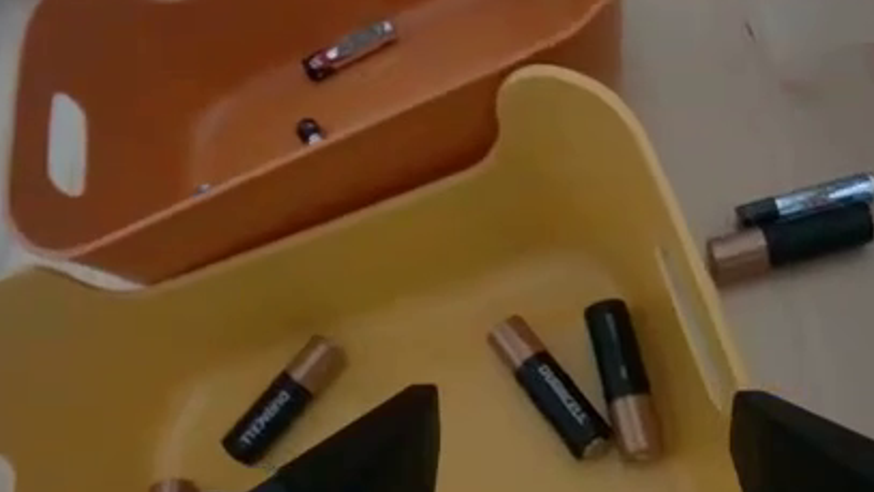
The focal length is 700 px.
Q: What lateral and vertical jog brings the TCP onto the line toward the orange tray located at (153, 140)?
(A) 16 centimeters left, then 2 centimeters up (B) 16 centimeters right, then 2 centimeters up
A: A
Q: Compared with the jaws, is the yellow tray located at (475, 183) on the left or the right?
(A) right (B) left
A: B
Q: Estimate depth: the orange tray located at (153, 140).
(A) 29 centimeters (B) 15 centimeters
A: A
Q: what's the forward distance to the yellow tray located at (475, 183) from the fingertips along the gripper's axis
(A) 5 centimeters (B) 51 centimeters (C) 24 centimeters (D) 11 centimeters
A: D
